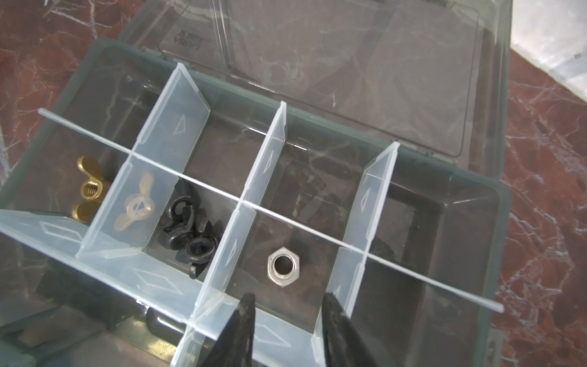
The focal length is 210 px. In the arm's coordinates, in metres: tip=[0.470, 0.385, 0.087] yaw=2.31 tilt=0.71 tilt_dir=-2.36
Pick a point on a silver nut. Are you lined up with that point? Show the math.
Silver nut: at (283, 263)
Where the gripper would land if lowered vertically: (286, 280)
Offset right in the picture ≈ -0.003 m
Offset up in the picture ≈ 0.010 m
Picture right, in the arm's axes = (cos(yaw), sin(yaw)) = (cos(2.31), sin(2.31)) = (-0.674, 0.739)
Picture up, in the arm's axes = (-sin(yaw), cos(yaw)) = (-0.739, -0.674)
Move = offset right · picture right + offset up · picture up = -0.003 · (-0.674, 0.739) + 0.010 · (-0.739, -0.674) = (-0.005, -0.009) m
New position = tip + move = (0.470, 0.385) + (-0.005, -0.009) = (0.465, 0.376) m
Length of the move = √((-0.005)² + (-0.009)²) = 0.010 m
Lined up (within 0.02 m)? 0.010 < 0.02, so yes
